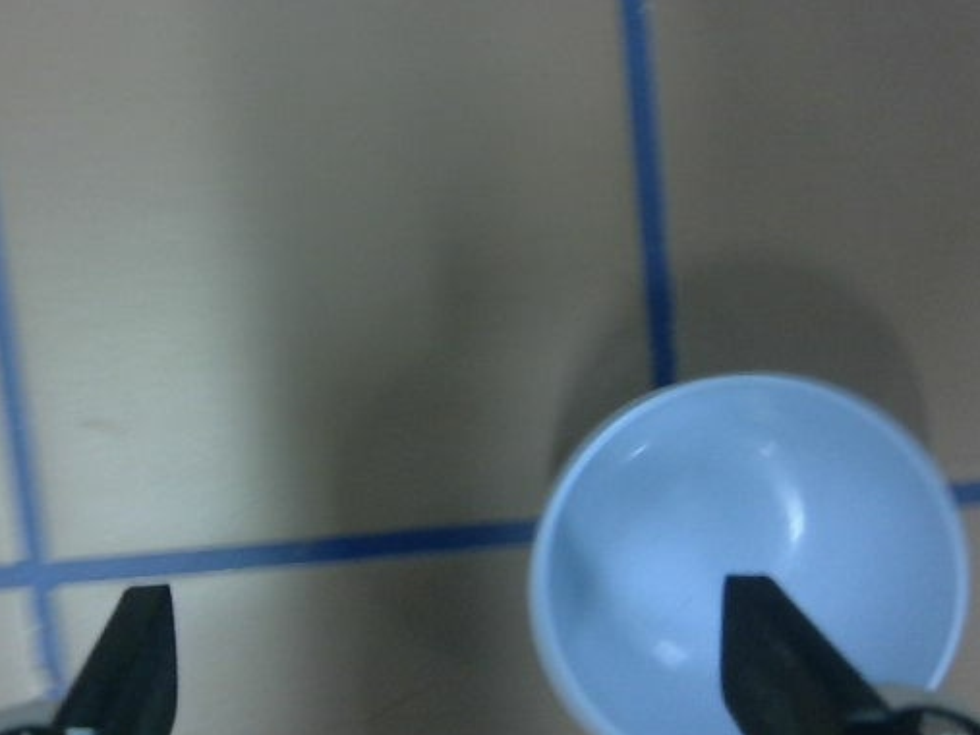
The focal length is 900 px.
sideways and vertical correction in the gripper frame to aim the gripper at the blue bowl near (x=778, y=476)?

130 millimeters right, 30 millimeters down.

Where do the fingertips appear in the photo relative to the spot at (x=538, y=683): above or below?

Above.

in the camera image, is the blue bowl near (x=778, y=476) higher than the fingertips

Yes.

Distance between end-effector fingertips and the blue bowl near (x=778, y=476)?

204 millimeters.

